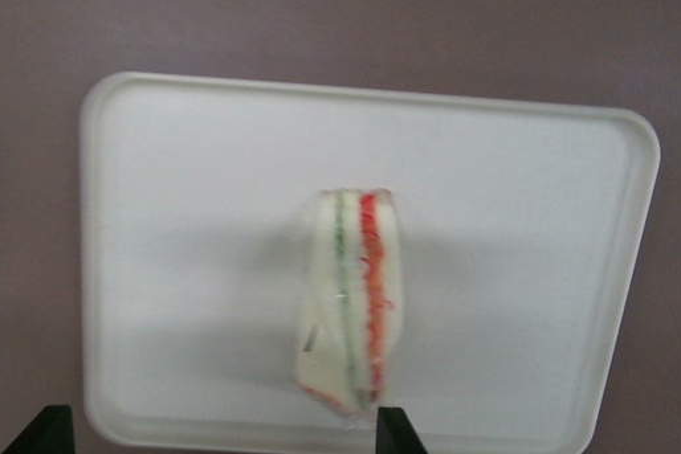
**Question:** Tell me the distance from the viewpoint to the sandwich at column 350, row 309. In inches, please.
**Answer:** 12.8 inches.

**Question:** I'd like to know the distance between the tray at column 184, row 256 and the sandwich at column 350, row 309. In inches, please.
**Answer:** 4.7 inches.

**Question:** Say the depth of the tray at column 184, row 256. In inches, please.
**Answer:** 14.1 inches.

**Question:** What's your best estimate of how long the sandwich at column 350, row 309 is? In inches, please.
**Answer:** 5.8 inches.

